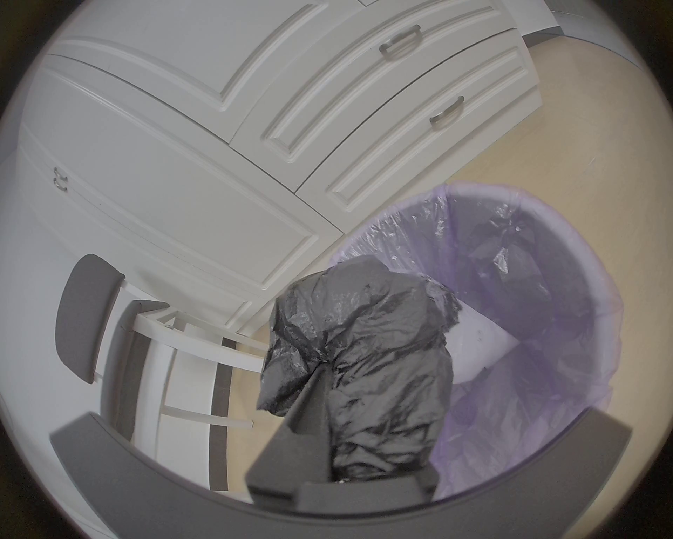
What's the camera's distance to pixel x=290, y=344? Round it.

It's roughly 3 inches from the lens.

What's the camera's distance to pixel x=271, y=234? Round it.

It's roughly 19 inches from the lens.

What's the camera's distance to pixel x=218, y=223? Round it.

It's roughly 17 inches from the lens.

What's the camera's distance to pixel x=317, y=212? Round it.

It's roughly 18 inches from the lens.

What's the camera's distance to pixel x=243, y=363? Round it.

It's roughly 11 inches from the lens.

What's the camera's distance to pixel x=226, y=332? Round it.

It's roughly 22 inches from the lens.

